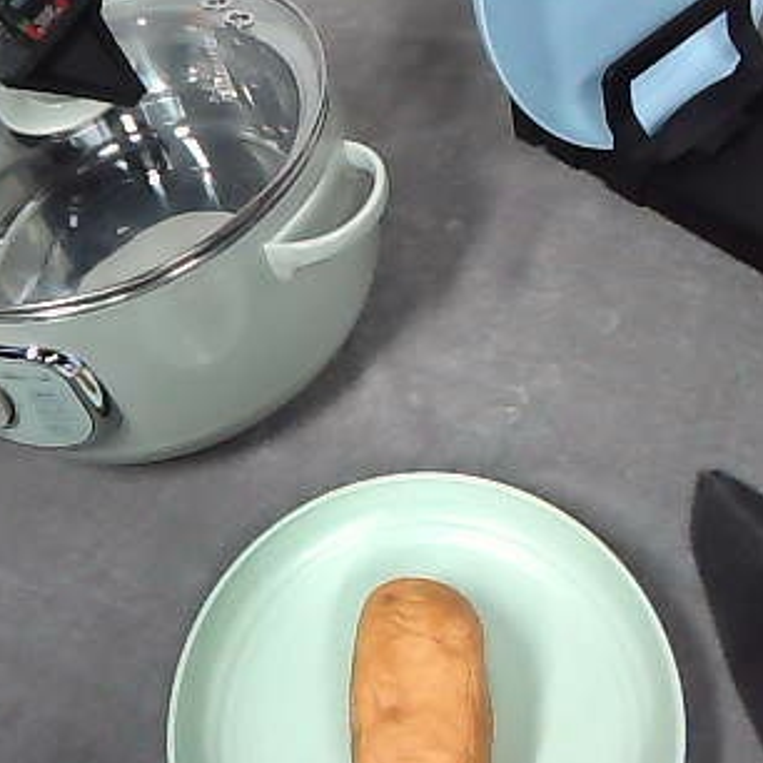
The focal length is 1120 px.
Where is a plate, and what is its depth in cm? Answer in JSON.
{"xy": [587, 694], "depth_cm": 44.2}
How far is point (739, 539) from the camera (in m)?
0.110
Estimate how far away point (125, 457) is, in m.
0.544
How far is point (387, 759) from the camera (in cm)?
40.6
